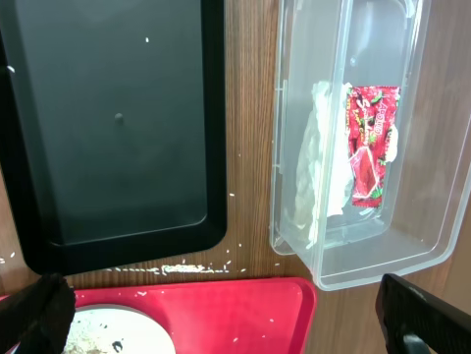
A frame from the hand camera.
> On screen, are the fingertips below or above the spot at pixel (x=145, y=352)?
above
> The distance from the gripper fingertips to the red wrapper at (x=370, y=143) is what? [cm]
roughly 30.4 centimetres
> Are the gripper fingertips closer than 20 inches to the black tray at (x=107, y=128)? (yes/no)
yes
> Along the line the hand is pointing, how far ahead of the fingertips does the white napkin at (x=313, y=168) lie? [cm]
roughly 20.5 centimetres
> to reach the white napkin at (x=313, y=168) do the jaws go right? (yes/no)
yes
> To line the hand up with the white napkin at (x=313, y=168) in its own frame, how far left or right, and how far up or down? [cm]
right: 8.4 centimetres, down: 5.3 centimetres
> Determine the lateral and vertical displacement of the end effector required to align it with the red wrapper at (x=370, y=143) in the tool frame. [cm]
right: 15.7 centimetres, down: 4.5 centimetres
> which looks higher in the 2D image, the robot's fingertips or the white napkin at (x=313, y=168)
the white napkin at (x=313, y=168)
